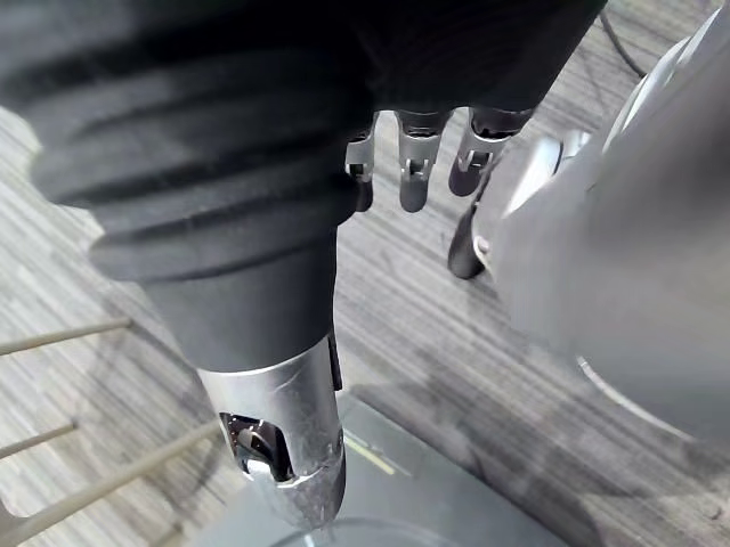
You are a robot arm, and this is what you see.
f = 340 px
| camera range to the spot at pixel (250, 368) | 2.4 in |
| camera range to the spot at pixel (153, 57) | 1.5 in |
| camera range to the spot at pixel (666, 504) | 20.1 in |
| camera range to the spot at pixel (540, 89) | 3.7 in |
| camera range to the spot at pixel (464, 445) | 23.7 in |
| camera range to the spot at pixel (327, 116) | 2.0 in |
